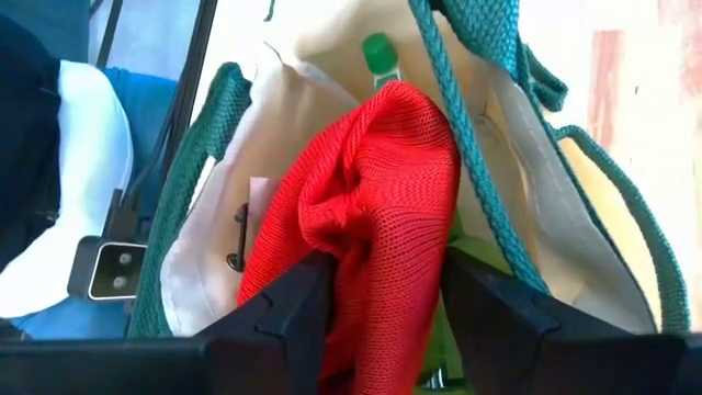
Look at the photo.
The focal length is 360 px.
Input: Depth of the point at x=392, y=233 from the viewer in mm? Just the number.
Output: 84
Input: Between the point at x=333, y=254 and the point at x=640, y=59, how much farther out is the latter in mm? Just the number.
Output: 121
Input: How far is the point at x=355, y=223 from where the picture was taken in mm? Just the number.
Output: 90
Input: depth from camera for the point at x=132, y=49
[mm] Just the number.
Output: 1648
